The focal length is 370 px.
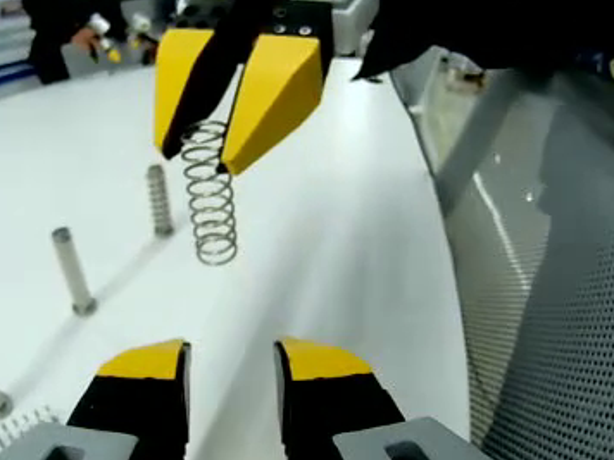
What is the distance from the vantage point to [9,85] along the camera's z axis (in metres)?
1.65

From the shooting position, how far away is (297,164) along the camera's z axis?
418 millimetres

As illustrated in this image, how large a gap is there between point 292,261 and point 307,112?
15.7 centimetres

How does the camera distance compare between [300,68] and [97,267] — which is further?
[97,267]

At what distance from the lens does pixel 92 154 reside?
0.42 meters

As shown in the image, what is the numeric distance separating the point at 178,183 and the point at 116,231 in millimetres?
101

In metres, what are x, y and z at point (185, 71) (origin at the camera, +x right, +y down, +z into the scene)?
(-0.038, -0.050, 0.104)

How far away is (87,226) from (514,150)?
0.39 metres

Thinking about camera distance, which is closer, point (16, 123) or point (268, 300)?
point (268, 300)

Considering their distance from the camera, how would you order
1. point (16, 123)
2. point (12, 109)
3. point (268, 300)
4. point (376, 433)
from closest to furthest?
point (376, 433), point (268, 300), point (16, 123), point (12, 109)

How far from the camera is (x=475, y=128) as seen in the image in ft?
1.19

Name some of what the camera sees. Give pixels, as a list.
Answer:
- thin coiled steel spring (213, 223)

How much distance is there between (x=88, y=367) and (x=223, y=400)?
0.07 meters

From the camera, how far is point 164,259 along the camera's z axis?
250 millimetres

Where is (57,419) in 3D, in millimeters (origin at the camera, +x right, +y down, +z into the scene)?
(-110, 99, 129)

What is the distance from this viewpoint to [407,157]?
0.46 m

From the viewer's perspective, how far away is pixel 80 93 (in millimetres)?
792

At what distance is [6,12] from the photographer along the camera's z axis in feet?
4.66
